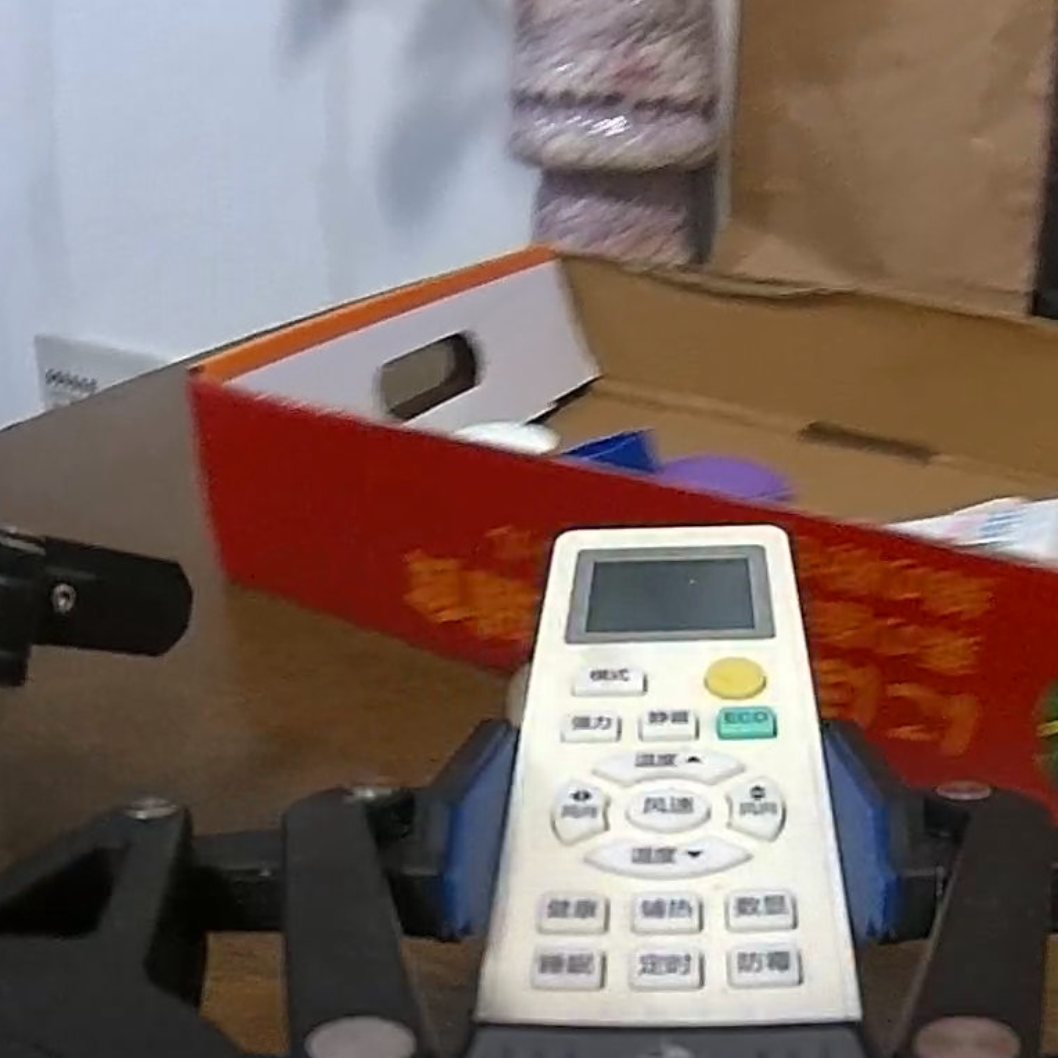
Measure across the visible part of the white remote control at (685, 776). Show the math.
True size ≈ 3.2 cm
Endpoints: (514, 776), (826, 776)
Size in pixels = 826 - 514 = 312 px
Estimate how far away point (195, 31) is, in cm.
85.9
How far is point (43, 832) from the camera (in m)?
0.204
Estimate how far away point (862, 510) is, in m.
0.389
